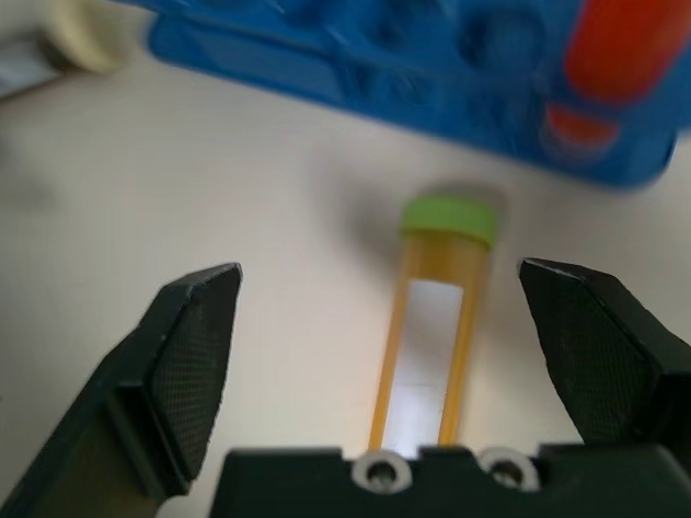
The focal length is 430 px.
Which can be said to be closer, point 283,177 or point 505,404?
point 505,404

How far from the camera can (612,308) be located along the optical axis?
2.85 inches

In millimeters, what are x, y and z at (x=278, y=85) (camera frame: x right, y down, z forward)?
(-28, -73, 182)

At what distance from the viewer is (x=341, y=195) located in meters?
0.171

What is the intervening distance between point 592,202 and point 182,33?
0.182 m

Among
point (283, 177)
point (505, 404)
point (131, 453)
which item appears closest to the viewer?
point (131, 453)

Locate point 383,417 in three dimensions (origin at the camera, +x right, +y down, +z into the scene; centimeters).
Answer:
(1.2, 5.0, 13.5)

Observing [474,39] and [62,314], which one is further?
[62,314]

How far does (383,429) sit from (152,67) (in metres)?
0.187

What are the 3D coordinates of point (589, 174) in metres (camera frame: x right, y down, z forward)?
(0.087, -0.030, 0.154)

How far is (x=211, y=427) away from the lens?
8.1 centimetres

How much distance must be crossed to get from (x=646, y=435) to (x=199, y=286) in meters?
0.077

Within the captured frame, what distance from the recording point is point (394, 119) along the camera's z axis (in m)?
0.170

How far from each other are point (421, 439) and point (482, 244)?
6.4 cm

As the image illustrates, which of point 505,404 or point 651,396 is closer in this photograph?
point 651,396

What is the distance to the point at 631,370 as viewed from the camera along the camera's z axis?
66 mm

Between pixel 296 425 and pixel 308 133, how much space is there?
11.5cm

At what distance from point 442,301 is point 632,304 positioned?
0.214 ft

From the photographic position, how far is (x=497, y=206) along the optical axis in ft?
0.523

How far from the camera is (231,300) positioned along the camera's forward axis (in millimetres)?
95

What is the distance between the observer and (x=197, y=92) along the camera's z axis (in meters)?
0.192

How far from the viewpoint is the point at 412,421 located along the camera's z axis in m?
0.133

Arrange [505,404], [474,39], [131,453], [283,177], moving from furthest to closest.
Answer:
1. [283,177]
2. [505,404]
3. [474,39]
4. [131,453]
